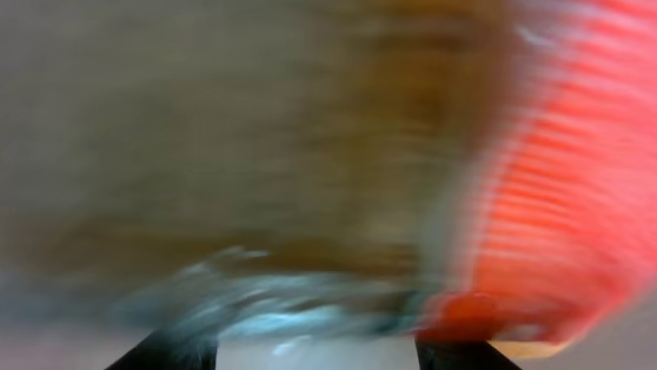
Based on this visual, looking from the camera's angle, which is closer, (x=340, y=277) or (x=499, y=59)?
(x=499, y=59)

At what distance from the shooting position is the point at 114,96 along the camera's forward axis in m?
0.073

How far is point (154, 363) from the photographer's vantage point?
0.062 meters

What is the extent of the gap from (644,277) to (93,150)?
0.523 ft

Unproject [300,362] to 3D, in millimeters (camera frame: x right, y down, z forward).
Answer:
(-9, 57, 122)

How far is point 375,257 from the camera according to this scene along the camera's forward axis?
0.104 metres

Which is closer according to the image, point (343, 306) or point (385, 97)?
point (385, 97)

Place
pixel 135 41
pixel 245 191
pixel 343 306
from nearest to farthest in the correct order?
1. pixel 135 41
2. pixel 245 191
3. pixel 343 306

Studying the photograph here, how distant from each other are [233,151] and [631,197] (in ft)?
0.352

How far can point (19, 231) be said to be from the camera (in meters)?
0.085

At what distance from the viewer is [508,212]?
0.104m

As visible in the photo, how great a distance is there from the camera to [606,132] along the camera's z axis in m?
0.096

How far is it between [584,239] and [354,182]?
72 mm

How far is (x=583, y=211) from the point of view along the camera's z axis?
10.7 centimetres

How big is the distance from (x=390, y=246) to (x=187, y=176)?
55mm

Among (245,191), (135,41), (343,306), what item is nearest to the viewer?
(135,41)

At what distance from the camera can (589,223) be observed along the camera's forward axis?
0.358 feet

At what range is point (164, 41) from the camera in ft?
0.226

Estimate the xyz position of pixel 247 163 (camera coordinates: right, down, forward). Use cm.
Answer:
(-1.8, -0.5, 8.6)

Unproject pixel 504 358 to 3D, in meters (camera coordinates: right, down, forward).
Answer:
(0.030, 0.029, 0.065)

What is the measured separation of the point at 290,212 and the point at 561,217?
0.075m

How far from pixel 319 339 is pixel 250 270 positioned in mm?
35
